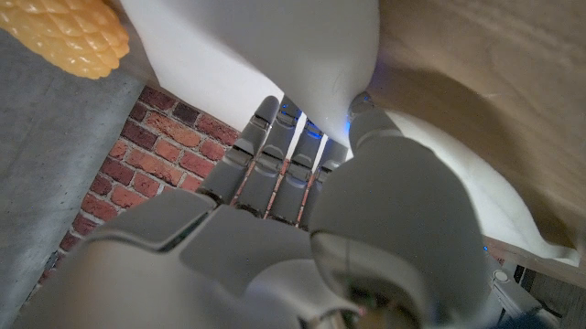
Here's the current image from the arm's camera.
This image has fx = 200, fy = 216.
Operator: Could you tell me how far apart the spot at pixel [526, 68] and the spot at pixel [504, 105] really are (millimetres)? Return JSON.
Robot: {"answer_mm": 26}
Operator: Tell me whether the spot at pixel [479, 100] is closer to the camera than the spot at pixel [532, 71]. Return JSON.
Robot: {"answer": false}
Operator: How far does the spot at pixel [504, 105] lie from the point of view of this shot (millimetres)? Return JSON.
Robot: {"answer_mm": 108}
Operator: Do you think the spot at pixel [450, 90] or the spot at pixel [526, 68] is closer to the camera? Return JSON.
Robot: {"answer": "spot at pixel [526, 68]"}
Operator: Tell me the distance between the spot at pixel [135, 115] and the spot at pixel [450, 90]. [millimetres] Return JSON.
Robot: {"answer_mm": 917}
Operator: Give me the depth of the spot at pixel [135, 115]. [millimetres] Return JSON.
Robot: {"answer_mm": 730}
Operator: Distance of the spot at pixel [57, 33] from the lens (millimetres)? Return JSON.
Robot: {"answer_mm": 193}
